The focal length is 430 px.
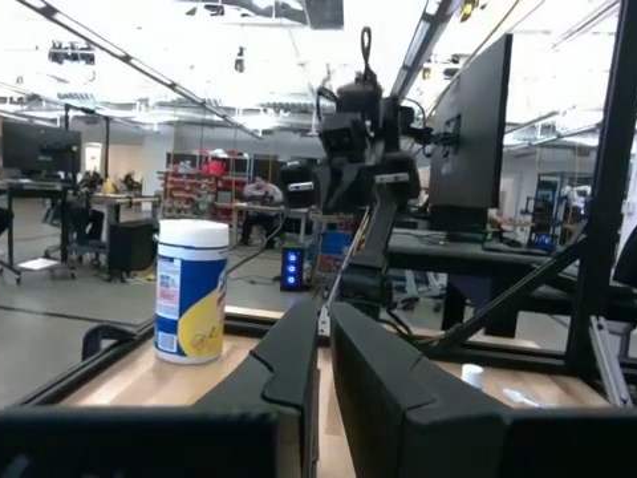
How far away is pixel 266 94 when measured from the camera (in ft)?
15.46

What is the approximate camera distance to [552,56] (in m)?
4.24

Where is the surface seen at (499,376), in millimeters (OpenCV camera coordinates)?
(234, 179, 576)

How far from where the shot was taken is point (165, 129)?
4.75 meters

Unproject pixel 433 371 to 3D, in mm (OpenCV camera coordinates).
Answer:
(18, 21, 69)

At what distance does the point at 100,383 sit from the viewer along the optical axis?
0.45 metres

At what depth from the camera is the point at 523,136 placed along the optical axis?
4.46 m

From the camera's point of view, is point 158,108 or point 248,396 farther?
point 158,108

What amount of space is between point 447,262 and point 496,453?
3.459ft

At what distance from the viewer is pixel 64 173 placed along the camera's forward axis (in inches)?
136.04

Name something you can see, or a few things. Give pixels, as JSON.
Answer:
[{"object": "caddy", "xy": [323, 325]}]

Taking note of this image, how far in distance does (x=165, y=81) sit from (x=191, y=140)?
672 mm

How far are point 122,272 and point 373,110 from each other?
3421mm

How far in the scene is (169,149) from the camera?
4.81 m

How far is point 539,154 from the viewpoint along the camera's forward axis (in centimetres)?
445.3

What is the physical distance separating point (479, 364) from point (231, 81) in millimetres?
4614

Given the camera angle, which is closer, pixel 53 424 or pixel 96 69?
pixel 53 424

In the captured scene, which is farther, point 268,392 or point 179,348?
point 179,348
